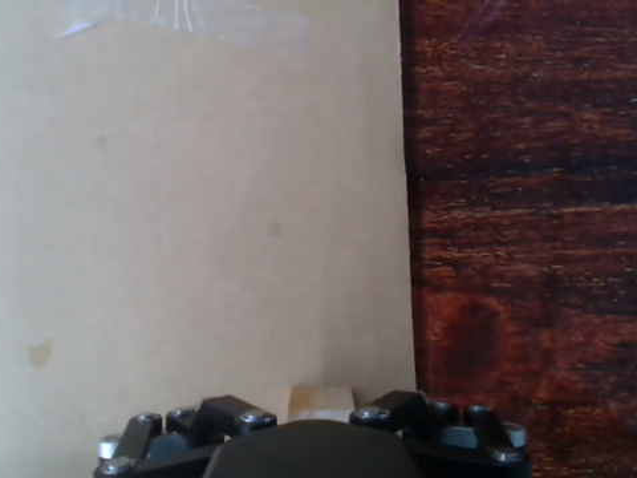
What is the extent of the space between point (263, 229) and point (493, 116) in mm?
127

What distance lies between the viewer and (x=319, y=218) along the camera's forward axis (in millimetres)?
296

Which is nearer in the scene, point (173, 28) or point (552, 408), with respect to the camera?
point (173, 28)

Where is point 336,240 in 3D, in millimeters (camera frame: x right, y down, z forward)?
(9, 1, 298)

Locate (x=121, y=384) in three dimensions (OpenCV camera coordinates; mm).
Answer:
(-99, 73, 304)

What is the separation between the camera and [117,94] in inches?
11.33

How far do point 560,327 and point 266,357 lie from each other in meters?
0.152

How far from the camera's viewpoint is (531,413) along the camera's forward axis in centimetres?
31.3

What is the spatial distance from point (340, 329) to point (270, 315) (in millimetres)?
36

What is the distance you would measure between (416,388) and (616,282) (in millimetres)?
116

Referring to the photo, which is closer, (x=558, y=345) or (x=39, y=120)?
(x=39, y=120)

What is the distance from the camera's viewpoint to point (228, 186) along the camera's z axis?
29.3cm

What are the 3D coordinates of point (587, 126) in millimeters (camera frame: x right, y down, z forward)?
(134, -56, 298)

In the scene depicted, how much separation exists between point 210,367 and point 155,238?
0.070 m

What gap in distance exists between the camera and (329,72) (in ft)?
0.947

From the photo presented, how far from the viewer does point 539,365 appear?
0.311 meters

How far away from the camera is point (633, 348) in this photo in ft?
1.019

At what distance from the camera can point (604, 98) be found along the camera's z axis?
0.975ft

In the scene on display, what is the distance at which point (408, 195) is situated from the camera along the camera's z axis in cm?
30.0

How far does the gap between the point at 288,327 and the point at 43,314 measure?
0.398 feet
